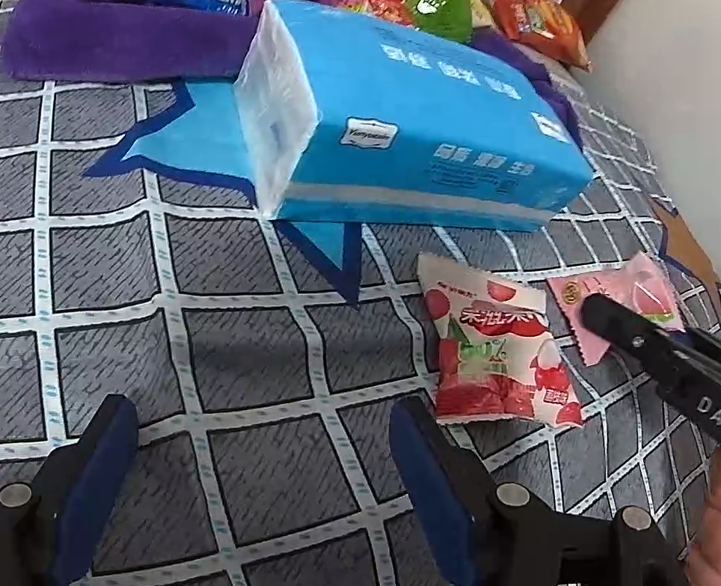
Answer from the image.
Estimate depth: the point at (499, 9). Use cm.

50 centimeters

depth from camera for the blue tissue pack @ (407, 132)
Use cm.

15 centimeters

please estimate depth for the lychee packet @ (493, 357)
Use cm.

16 centimeters

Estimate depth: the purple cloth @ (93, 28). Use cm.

15 centimeters

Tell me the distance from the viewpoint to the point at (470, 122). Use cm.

17 centimeters

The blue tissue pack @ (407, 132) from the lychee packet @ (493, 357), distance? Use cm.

8 centimeters

